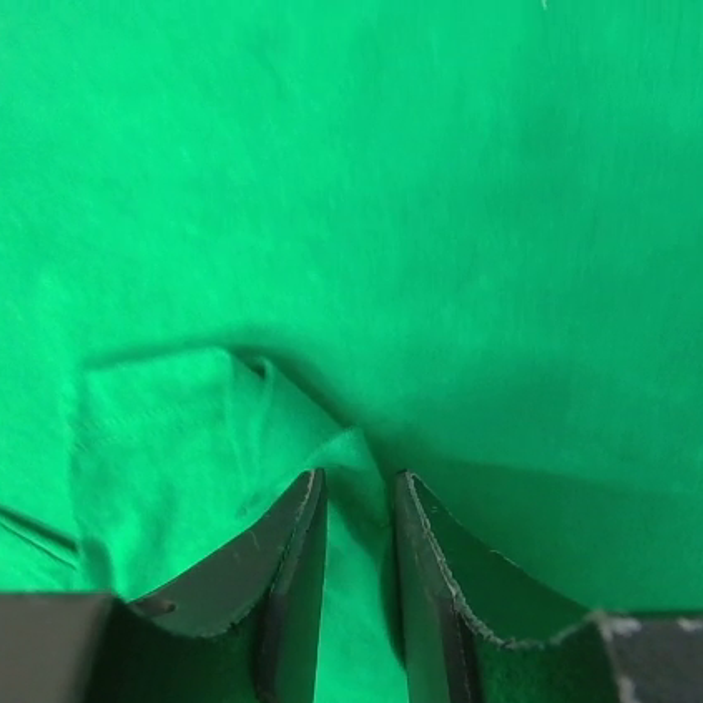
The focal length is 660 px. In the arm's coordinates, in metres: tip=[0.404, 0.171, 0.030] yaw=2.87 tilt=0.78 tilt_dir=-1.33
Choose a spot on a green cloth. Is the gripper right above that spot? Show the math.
Green cloth: at (555, 245)
Where the gripper would land: (369, 480)
Error right in the image ≈ 0.039 m
Error up in the image ≈ 0.053 m
Image right, in the arm's axes = (cos(yaw), sin(yaw)) = (cos(2.87), sin(2.87)) = (-0.963, 0.268)
Image up, in the arm's axes = (-sin(yaw), cos(yaw)) = (-0.268, -0.963)
Move = error right × image right + error up × image up = 0.039 × (-0.963, 0.268) + 0.053 × (-0.268, -0.963) = (-0.052, -0.041) m
Goal = tip + move = (0.404, 0.171) + (-0.052, -0.041) = (0.352, 0.130) m
Distance to move = √((-0.052)² + (-0.041)²) = 0.066 m
Lined up (within 0.02 m)? 0.066 ≥ 0.02, so no
